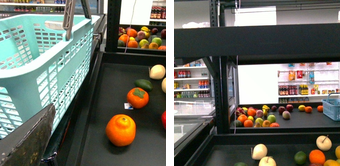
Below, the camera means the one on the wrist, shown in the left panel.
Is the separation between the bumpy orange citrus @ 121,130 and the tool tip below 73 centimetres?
Yes

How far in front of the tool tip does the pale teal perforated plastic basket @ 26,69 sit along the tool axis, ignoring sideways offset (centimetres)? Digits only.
8.6

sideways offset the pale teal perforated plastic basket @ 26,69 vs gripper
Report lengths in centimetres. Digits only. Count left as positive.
10.0

